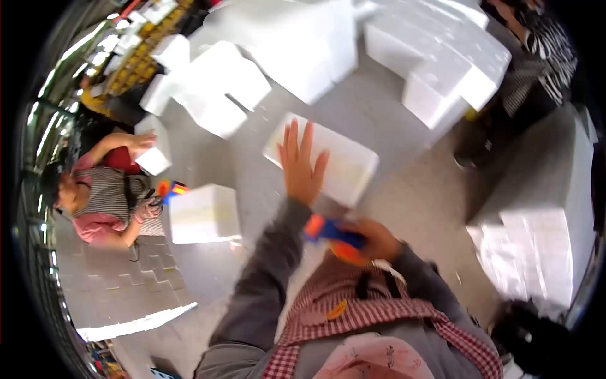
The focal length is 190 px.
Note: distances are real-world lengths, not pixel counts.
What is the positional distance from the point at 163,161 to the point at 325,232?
2.449 feet

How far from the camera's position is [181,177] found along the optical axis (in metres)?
0.688

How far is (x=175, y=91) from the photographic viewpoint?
1.962 feet

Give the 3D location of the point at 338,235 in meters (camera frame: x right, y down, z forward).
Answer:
(0.059, 0.104, 0.411)

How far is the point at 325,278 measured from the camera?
579 mm

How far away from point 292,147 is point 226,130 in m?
0.379

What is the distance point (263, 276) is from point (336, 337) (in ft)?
0.517

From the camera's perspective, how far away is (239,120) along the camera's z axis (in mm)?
615

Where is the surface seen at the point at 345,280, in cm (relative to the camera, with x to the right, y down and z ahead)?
(10.3, 28.1, 52.7)

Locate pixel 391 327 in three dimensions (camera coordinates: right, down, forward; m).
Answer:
(0.103, 0.180, 0.184)

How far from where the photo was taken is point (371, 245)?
1.205 feet

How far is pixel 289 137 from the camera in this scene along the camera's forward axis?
0.349 m

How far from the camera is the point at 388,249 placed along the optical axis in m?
0.344

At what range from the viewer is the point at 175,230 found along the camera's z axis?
1.615 feet

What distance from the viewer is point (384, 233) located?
0.364 metres
